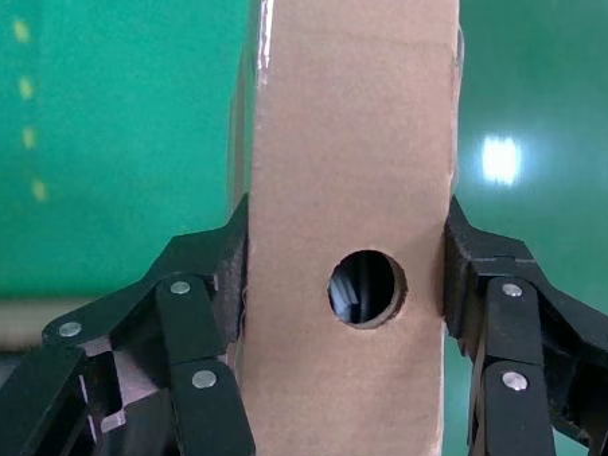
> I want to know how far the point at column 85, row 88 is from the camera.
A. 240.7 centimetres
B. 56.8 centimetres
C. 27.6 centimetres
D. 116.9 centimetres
B
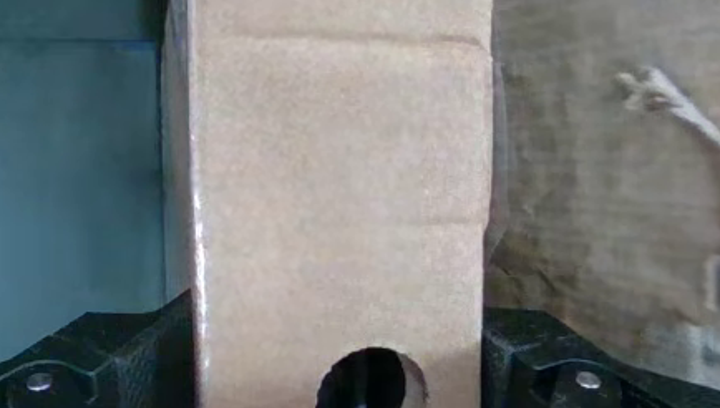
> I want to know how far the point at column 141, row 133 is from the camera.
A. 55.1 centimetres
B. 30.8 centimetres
B
